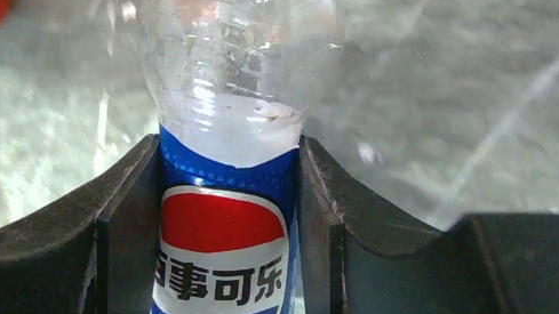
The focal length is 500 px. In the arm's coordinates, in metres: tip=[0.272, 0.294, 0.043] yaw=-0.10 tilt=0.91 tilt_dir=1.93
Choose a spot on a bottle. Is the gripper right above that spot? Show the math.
Bottle: pixel (239, 19)
Spot straight below the gripper: (283, 131)
Gap right in the image ≈ 0.016 m (measured in the arm's xy plane; from this camera angle, the point appears left of the landing spot)
Gap up in the image ≈ 0.037 m
Image right, in the arm's axes = (cos(yaw), sin(yaw)) = (cos(-0.10), sin(-0.10)) = (0.995, -0.100)
Image up, in the arm's axes = (-sin(yaw), cos(yaw)) = (0.100, 0.995)
Move = gap right × image right + gap up × image up = 0.016 × (0.995, -0.100) + 0.037 × (0.100, 0.995) = (0.020, 0.035) m
New position = tip + move = (0.272, 0.294) + (0.020, 0.035) = (0.292, 0.329) m
Length of the move = √(0.020² + 0.035²) = 0.040 m
Lined up (within 0.02 m)? 0.040 ≥ 0.02, so no
